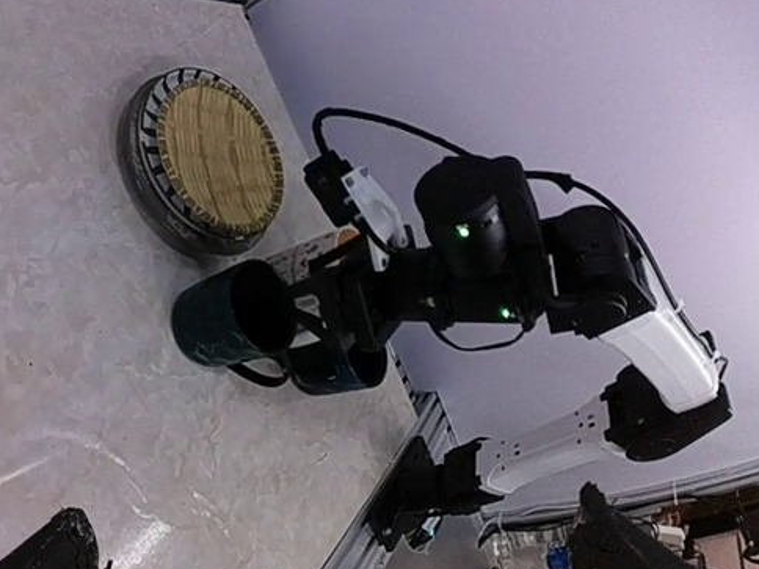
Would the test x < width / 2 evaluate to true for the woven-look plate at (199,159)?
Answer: yes
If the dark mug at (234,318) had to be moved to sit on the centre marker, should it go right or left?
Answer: right
